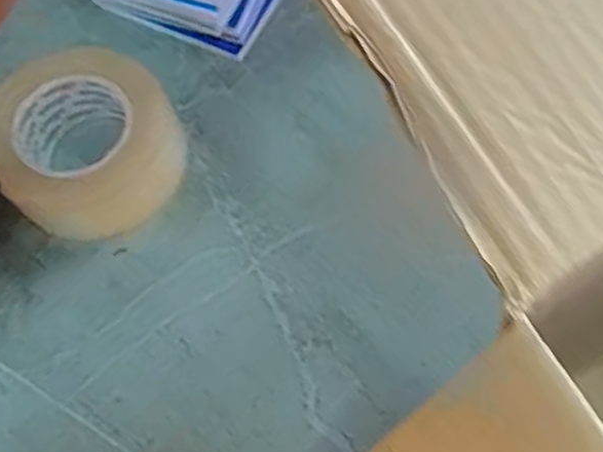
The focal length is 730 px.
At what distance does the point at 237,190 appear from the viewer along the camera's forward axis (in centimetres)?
57.4

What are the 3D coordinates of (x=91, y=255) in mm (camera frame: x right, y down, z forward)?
(-150, 24, 566)

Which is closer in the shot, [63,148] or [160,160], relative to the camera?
[160,160]

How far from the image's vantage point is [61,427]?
516 millimetres

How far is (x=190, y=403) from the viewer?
0.507 metres

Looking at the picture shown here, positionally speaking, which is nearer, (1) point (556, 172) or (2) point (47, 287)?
(1) point (556, 172)

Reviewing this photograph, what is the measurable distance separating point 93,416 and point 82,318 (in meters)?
0.072

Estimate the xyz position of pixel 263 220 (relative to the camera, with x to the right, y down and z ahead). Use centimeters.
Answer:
(-2.6, -0.3, 55.8)

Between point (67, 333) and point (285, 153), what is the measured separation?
207 millimetres

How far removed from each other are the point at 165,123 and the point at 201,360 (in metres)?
0.167

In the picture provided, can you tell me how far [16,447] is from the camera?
20.30 inches

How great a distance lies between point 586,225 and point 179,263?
381mm

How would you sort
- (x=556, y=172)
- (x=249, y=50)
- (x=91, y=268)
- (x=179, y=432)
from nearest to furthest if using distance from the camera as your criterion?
(x=556, y=172) → (x=179, y=432) → (x=91, y=268) → (x=249, y=50)

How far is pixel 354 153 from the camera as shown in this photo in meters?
0.569

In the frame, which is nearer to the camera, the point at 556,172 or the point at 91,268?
the point at 556,172

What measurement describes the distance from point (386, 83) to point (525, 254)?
0.226ft

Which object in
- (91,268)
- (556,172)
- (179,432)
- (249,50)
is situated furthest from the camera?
(249,50)

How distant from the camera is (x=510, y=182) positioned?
0.216 m

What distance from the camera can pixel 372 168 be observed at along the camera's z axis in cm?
55.7

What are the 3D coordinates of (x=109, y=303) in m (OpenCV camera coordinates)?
(-0.134, 0.057, 0.543)

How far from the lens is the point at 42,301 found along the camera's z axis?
1.831 feet

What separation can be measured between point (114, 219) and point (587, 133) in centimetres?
40.2

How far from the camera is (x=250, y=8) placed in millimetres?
617
